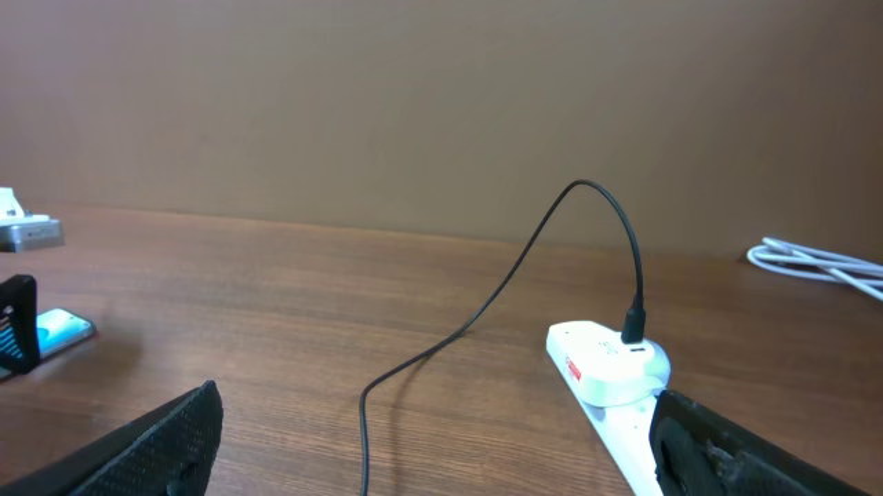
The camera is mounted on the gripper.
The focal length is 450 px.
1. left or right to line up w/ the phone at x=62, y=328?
Left
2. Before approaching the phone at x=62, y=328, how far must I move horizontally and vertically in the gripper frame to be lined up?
Left: 13.2 inches; down: 6.2 inches
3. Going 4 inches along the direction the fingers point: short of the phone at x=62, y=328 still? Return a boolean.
True
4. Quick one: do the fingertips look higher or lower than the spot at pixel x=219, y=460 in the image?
Higher
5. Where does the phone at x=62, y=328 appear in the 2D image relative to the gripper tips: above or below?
Above
